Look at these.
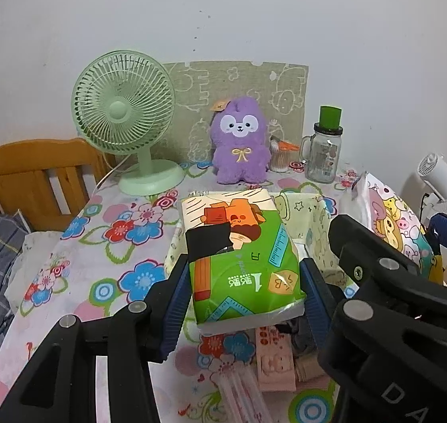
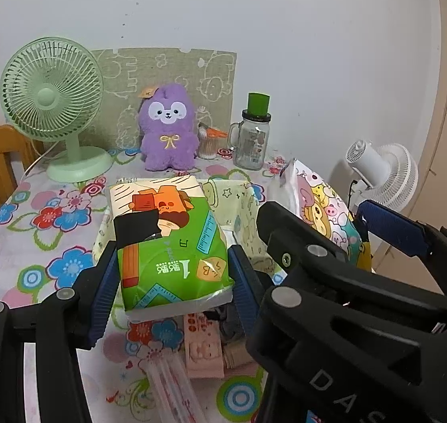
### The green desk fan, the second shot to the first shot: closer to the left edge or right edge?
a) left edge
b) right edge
b) right edge

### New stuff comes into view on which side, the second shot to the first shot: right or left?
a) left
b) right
a) left

